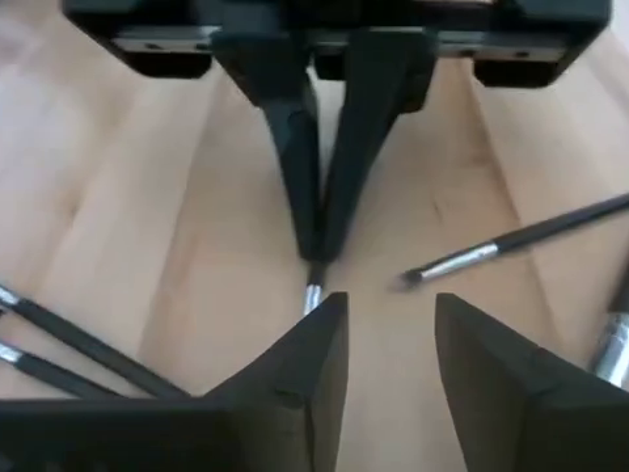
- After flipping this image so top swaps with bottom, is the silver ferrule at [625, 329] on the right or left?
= right
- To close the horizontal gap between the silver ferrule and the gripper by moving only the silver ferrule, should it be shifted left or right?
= left
